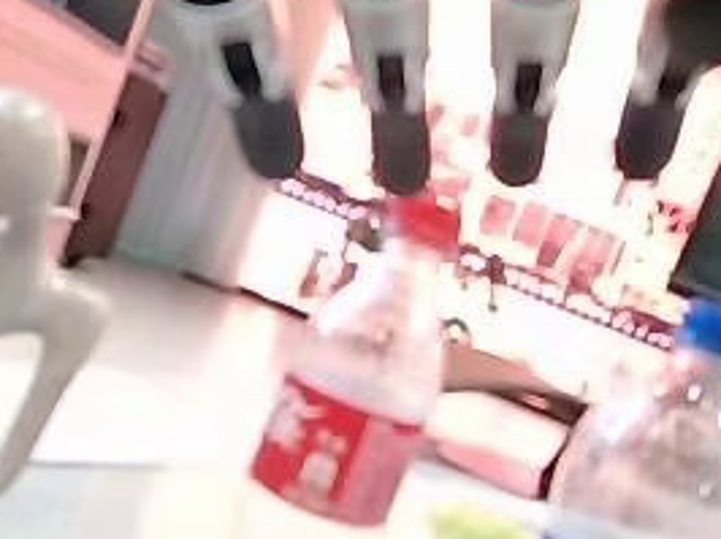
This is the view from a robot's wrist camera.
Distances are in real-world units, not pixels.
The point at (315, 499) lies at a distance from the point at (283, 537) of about 2 cm.
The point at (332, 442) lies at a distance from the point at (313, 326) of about 5 cm.
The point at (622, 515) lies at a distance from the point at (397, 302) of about 11 cm.
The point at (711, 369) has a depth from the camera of 27 cm.
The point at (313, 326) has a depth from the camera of 32 cm.
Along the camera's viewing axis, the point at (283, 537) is 29 cm out.
